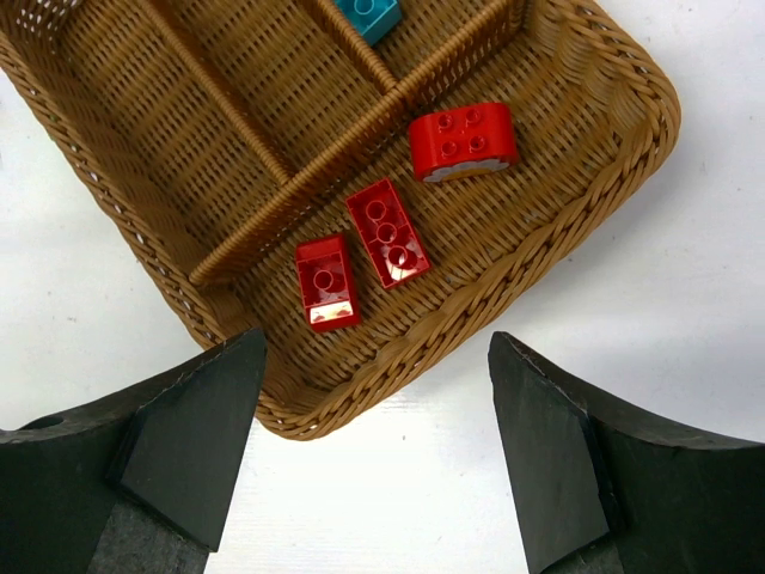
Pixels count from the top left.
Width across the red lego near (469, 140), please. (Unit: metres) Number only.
0.040
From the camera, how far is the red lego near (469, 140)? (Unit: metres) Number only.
0.265
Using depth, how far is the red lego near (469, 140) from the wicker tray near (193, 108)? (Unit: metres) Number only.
0.212
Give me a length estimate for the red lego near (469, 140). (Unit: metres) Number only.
0.060
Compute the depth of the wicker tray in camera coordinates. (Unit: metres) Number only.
0.345
